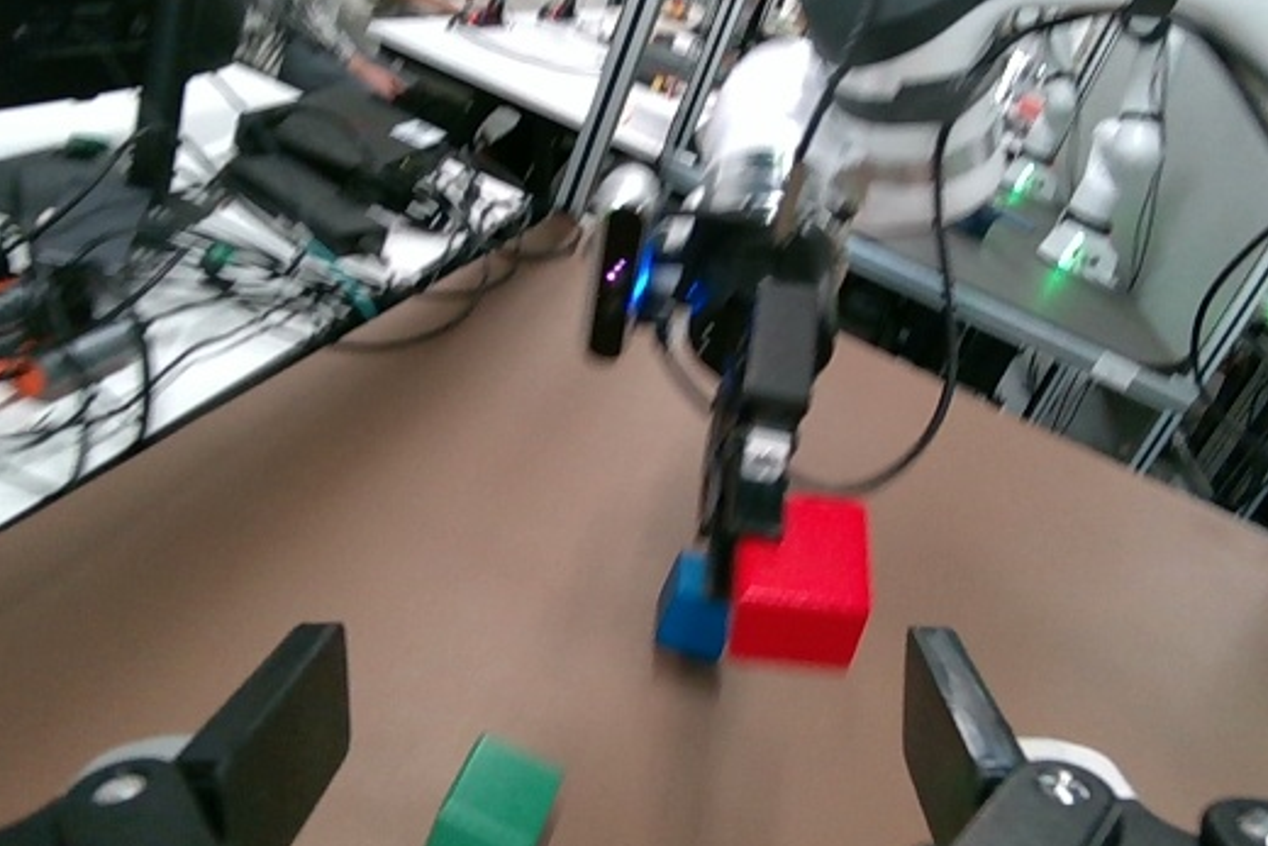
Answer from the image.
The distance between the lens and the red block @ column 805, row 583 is 44.8 cm.
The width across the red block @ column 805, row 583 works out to 6.7 cm.
